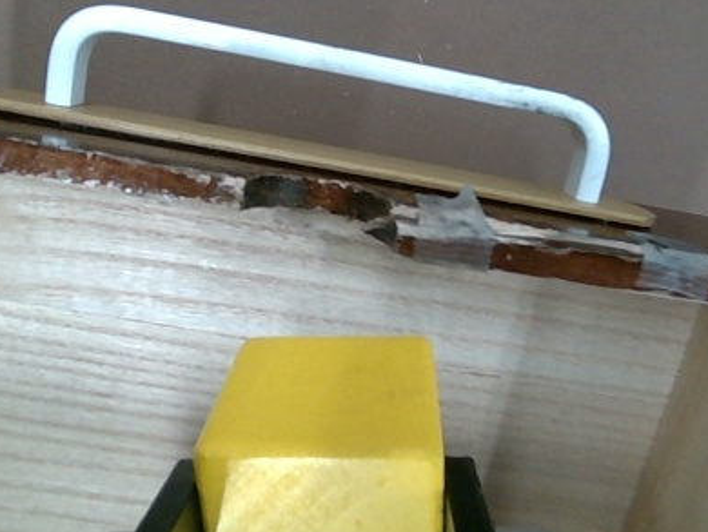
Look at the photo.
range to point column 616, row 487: 28.4 cm
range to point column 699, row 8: 33.5 cm
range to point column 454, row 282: 24.8 cm
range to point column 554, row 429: 27.3 cm
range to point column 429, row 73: 19.6 cm
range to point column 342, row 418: 15.1 cm
